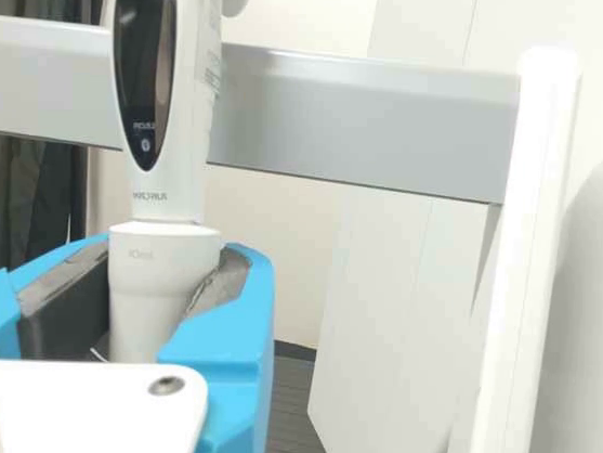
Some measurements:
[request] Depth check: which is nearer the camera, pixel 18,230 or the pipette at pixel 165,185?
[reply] pipette at pixel 165,185
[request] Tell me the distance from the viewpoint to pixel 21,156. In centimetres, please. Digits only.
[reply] 110
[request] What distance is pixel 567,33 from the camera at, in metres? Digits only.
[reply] 0.22
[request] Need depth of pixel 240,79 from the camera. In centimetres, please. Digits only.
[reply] 19
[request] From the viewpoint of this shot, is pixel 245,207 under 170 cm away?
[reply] yes
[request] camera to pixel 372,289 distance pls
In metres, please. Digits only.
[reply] 0.39
